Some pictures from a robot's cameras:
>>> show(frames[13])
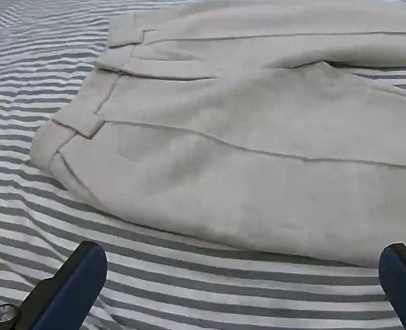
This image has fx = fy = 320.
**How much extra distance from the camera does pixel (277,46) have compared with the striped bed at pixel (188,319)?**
About 130 mm.

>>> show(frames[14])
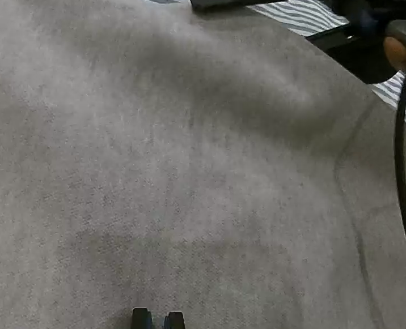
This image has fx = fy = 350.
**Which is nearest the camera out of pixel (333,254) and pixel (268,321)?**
Pixel (268,321).

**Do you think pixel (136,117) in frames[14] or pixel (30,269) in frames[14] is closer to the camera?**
Pixel (30,269) in frames[14].

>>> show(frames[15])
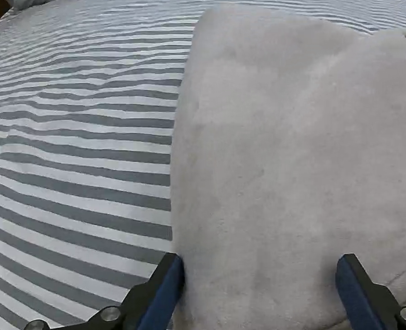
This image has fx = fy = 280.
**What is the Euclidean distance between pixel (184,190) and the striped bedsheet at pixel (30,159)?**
About 174 mm.

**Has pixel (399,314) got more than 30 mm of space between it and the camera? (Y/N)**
Y.

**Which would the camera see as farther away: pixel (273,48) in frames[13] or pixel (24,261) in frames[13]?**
Pixel (273,48) in frames[13].

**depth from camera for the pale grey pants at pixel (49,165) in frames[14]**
About 127 mm.

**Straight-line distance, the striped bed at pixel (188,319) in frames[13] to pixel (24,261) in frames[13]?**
About 170 mm.

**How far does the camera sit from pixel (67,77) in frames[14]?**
About 151 mm.

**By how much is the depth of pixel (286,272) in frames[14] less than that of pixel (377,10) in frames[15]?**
197 mm.

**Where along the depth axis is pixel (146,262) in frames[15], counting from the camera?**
About 150 mm.

